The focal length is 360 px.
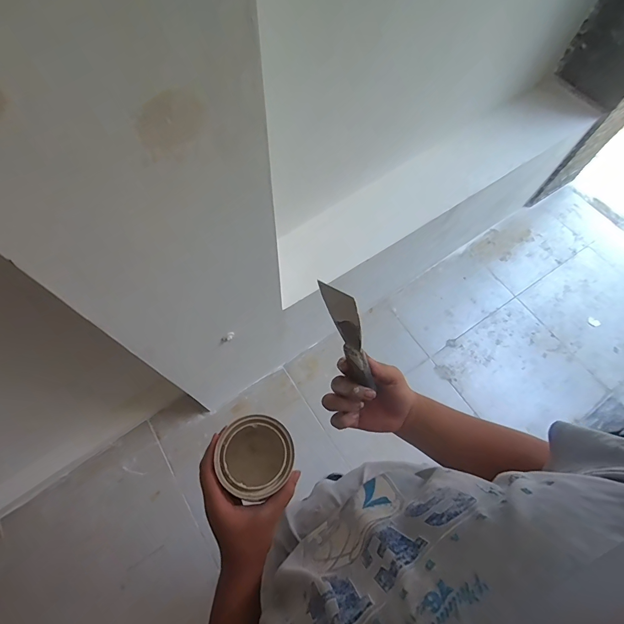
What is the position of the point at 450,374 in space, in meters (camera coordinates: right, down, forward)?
(0.634, 0.288, 1.641)

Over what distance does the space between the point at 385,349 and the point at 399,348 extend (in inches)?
2.64

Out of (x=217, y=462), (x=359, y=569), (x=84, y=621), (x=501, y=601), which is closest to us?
(x=501, y=601)

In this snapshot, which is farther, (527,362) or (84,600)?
(527,362)

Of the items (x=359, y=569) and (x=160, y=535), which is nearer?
(x=359, y=569)

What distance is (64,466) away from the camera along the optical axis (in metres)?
1.449

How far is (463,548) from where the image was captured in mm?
240

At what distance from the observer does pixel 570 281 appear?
182.4cm

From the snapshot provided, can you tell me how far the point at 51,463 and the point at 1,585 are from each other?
40.9 cm

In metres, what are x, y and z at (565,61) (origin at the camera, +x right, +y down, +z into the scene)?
(1.136, -1.121, 1.603)

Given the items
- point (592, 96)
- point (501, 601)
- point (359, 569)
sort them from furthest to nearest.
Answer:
1. point (592, 96)
2. point (359, 569)
3. point (501, 601)

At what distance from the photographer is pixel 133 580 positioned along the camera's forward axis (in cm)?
132.8

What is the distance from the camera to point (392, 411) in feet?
1.564

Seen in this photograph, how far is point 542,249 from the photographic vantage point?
1968 millimetres

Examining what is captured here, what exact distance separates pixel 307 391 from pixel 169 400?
1.984 feet

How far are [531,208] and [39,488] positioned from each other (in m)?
2.722

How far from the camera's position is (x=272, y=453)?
54.7 cm

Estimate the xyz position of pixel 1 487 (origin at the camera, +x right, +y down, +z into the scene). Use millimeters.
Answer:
(-1201, 679, 1383)

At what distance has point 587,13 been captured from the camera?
145.2 centimetres

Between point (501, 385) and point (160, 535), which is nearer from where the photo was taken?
point (160, 535)

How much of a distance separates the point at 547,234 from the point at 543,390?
3.052 feet

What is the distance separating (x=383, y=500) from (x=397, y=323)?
1.418 metres

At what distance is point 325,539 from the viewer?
1.291ft
